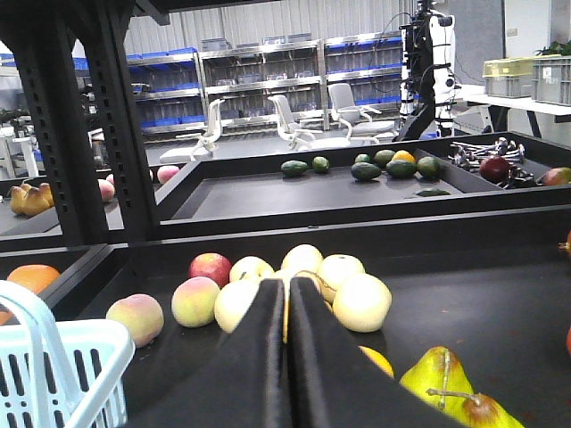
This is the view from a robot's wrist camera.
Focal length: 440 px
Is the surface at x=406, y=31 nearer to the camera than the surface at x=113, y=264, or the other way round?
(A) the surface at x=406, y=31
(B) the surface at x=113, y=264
(B)
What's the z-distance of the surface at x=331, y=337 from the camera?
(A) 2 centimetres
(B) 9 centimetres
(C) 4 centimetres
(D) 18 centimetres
(B)
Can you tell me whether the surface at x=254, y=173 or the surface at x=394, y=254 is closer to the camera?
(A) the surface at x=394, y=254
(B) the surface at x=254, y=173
(A)
